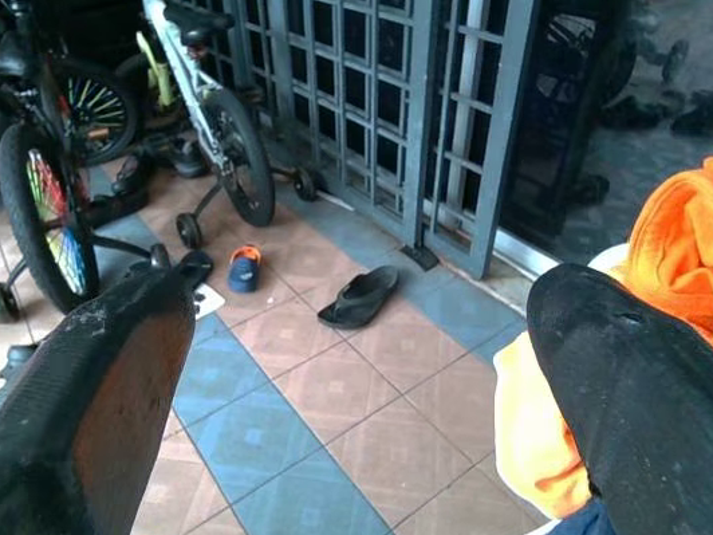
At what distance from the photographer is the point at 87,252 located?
1.300m

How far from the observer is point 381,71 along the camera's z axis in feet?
4.215

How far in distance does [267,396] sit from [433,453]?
1.170ft

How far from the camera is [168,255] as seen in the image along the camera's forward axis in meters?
1.442

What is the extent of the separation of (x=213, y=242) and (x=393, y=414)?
2.498 ft

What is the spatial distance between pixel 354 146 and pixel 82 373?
155.2 centimetres

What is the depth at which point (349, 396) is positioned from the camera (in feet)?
3.719

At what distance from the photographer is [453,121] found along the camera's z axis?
125.3 cm

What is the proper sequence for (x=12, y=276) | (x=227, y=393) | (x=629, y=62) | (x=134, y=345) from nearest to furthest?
(x=134, y=345) → (x=629, y=62) → (x=227, y=393) → (x=12, y=276)

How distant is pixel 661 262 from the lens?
0.258 m

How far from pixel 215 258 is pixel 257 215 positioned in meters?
0.170

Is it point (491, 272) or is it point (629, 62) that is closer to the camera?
point (629, 62)

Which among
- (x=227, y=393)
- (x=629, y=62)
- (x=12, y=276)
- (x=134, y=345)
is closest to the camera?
(x=134, y=345)

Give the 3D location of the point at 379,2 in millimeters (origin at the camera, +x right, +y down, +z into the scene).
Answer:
(50, -573, 1180)

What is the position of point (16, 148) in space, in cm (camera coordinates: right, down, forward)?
(-70.2, -24.7, 109.7)

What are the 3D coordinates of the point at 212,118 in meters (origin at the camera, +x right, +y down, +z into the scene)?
(-0.407, -0.421, 1.530)

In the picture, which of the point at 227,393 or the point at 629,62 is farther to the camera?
the point at 227,393

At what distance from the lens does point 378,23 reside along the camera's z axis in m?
1.205

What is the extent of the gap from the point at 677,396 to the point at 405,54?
1.212 metres

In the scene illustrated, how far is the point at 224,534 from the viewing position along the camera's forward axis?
921 millimetres

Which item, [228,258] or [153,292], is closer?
[153,292]

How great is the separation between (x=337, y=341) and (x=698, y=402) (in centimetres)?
119.8

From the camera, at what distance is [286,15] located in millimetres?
1463
